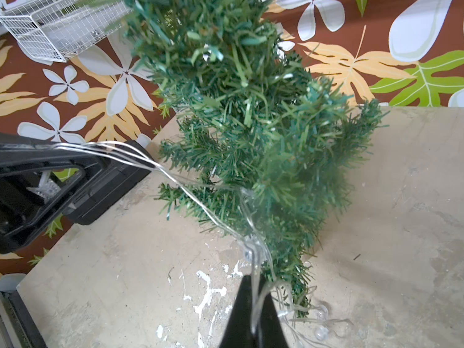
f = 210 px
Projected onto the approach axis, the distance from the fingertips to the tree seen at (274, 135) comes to 2.8 inches.
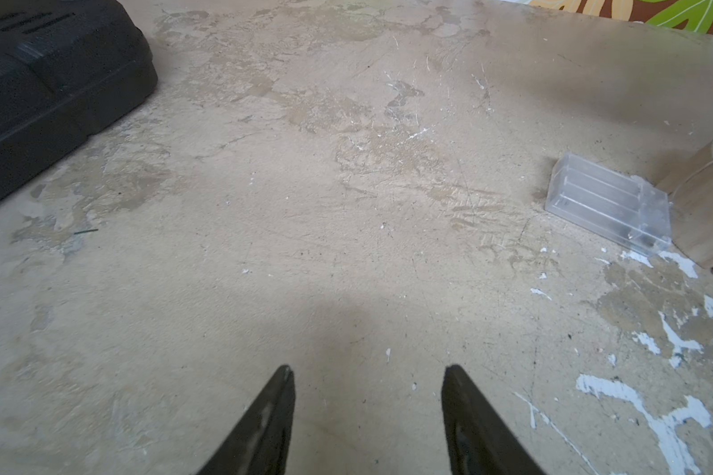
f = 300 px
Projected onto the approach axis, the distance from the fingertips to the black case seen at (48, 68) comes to 5.6 inches.
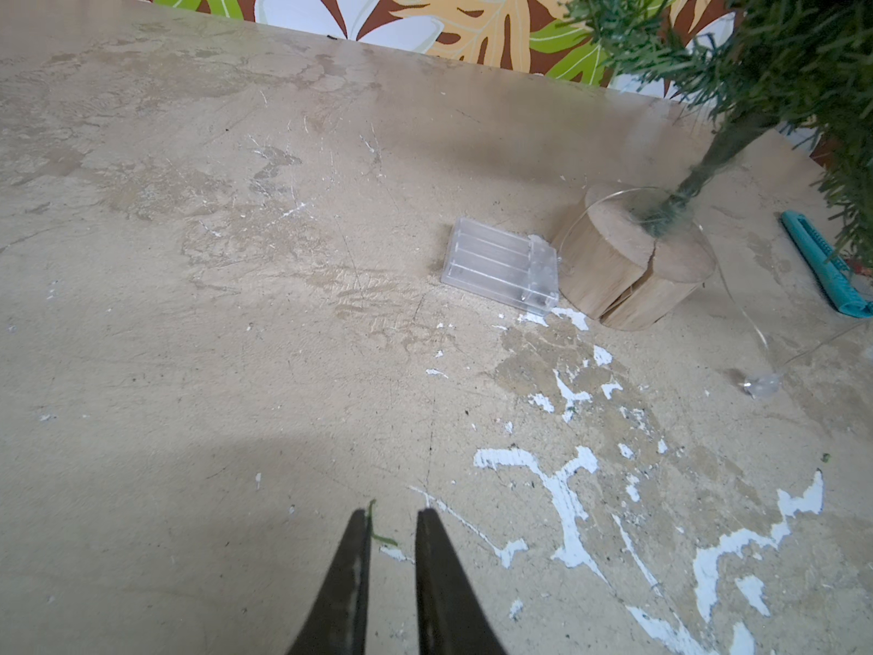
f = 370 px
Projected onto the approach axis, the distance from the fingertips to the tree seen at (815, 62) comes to 4.8 inches.
